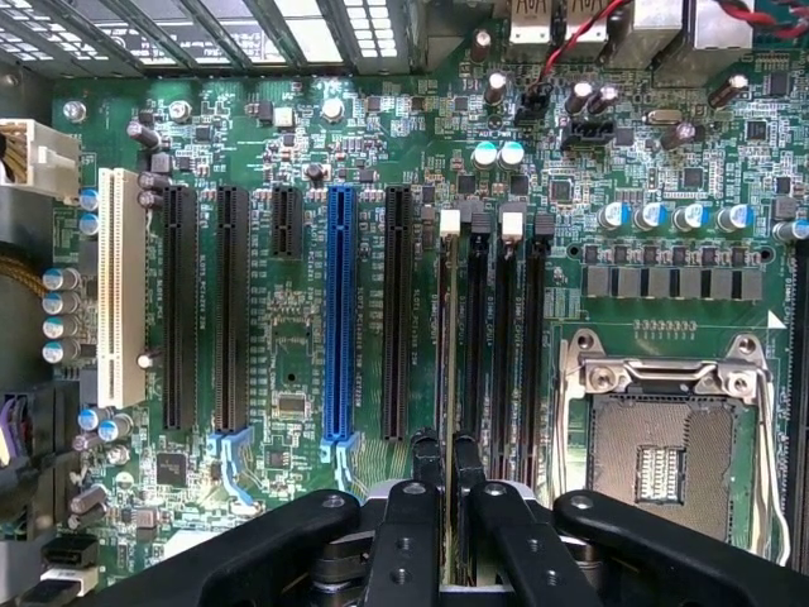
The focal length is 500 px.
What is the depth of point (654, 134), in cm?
17.4
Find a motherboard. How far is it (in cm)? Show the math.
Pixel: (358, 262)
Endpoints: (77, 311), (794, 285)
Apparent size = √((794 - 77)² + (311 - 285)²) = 717 px
Physical size ≈ 26.3 cm
Distance = focal length × physical size / apparent size = 500 × 26.3 / 717 = 18.3 cm
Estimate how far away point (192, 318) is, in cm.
18.6
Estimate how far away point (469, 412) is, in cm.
17.8
